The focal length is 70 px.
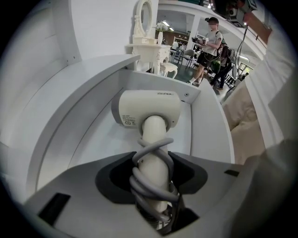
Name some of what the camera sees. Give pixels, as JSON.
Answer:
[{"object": "grey cord", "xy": [150, 183]}, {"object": "hair dryer", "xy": [148, 109]}]

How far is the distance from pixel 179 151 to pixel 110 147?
0.162 meters

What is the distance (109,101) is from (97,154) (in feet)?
0.564

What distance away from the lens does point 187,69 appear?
2560 millimetres

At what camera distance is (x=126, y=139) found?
159 millimetres

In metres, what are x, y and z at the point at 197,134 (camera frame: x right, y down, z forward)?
(0.110, 0.038, 0.145)

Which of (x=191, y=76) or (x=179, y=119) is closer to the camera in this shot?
(x=179, y=119)

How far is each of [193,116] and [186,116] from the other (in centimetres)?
2.2

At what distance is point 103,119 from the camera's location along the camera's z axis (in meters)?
0.182

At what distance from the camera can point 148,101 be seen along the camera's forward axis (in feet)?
0.333

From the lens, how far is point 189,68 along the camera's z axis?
276.0 centimetres

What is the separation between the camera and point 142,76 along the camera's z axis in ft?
0.682

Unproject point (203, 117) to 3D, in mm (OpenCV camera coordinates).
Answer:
(121, -1, 139)

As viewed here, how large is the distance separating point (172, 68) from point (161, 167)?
4.927 feet

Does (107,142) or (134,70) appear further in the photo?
(134,70)

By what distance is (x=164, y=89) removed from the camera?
0.218 meters

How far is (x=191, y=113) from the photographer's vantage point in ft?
0.699

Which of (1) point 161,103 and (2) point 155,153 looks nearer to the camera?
(2) point 155,153
